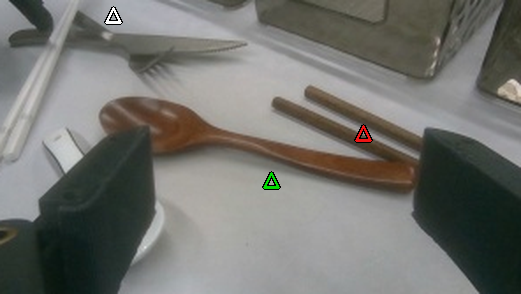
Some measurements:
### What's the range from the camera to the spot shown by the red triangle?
The camera is 8.7 in from the spot shown by the red triangle.

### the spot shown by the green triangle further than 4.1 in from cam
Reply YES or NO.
YES.

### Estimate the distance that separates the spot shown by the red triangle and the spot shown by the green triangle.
Somewhere around 2.4 in.

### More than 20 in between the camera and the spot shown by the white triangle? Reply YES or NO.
NO.

